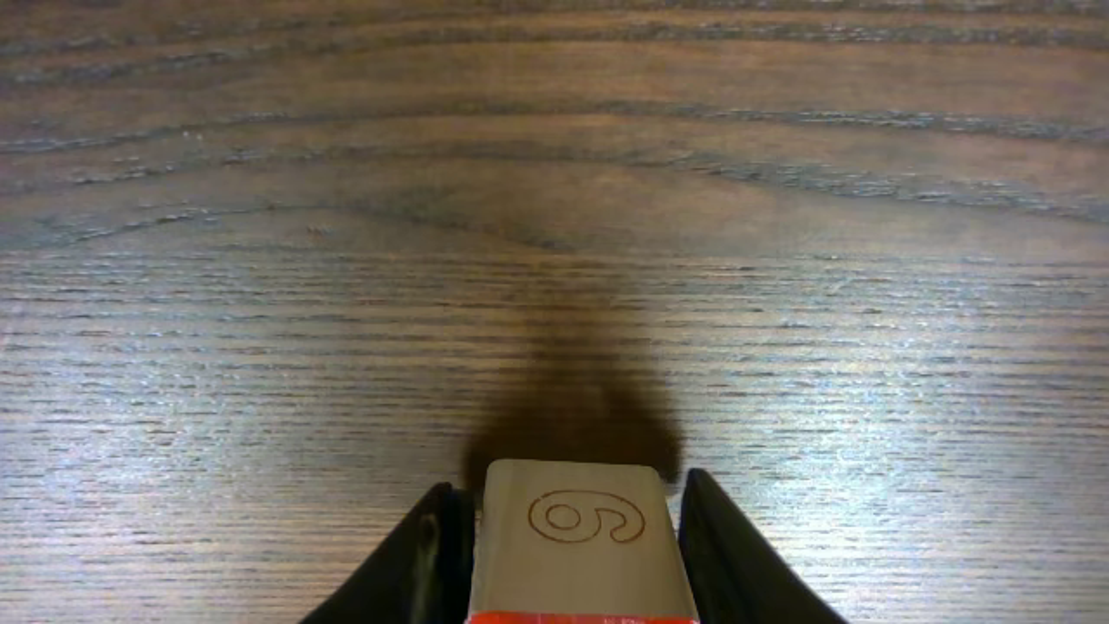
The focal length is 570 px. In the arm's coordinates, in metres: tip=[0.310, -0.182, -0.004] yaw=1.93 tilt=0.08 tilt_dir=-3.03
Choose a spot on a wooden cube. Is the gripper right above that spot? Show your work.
Wooden cube: at (576, 531)
Going straight down, the gripper lands at: (549, 489)
Error right in the picture ≈ 0.003 m
Error up in the picture ≈ 0.007 m, after correcting for the viewing angle (in raw pixels, the point is below the landing spot)
Picture right, in the arm's axes = (cos(yaw), sin(yaw)) = (cos(1.93), sin(1.93)) = (-0.352, 0.936)
Picture up, in the arm's axes = (-sin(yaw), cos(yaw)) = (-0.936, -0.352)
Move = error right × picture right + error up × picture up = 0.003 × (-0.352, 0.936) + 0.007 × (-0.936, -0.352) = (-0.008, 0.000) m
Goal = tip + move = (0.310, -0.182) + (-0.008, 0.000) = (0.302, -0.182) m
Distance to move = √((-0.008)² + 0.000²) = 0.008 m
Lined up (within 0.02 m)? 0.008 < 0.02, so yes
